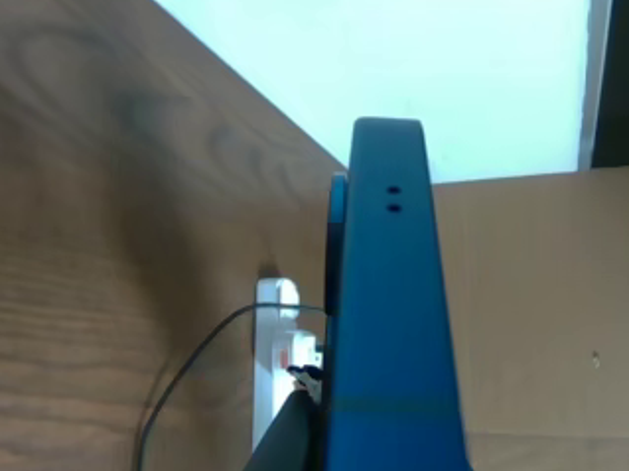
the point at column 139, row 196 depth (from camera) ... 515 mm
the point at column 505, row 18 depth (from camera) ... 567 mm
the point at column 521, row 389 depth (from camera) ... 986 mm
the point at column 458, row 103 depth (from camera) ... 756 mm
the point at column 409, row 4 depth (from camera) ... 546 mm
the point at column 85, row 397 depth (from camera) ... 454 mm
